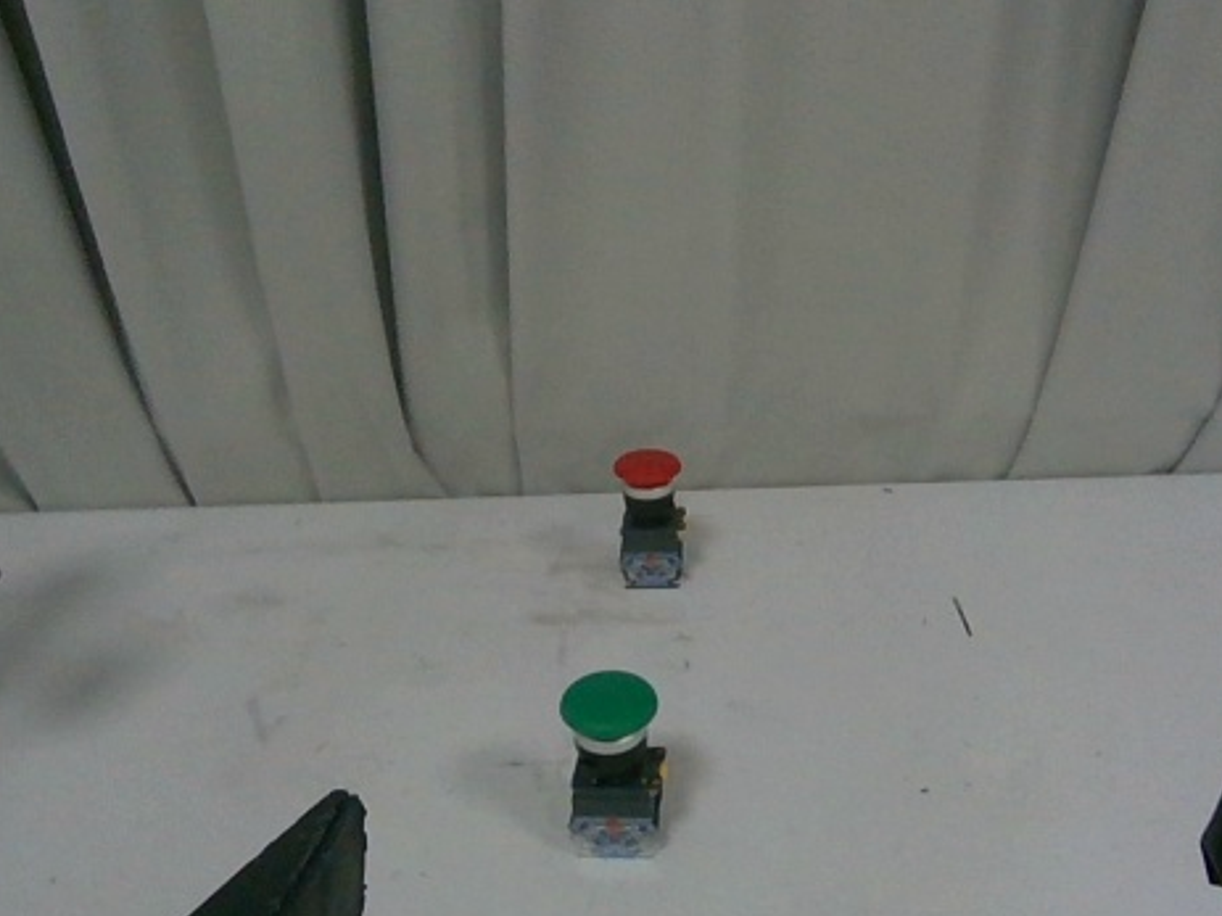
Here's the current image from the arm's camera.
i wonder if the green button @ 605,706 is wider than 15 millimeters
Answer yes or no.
Yes
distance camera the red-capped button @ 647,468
Approx. 579 millimeters
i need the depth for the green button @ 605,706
Approx. 401 millimeters
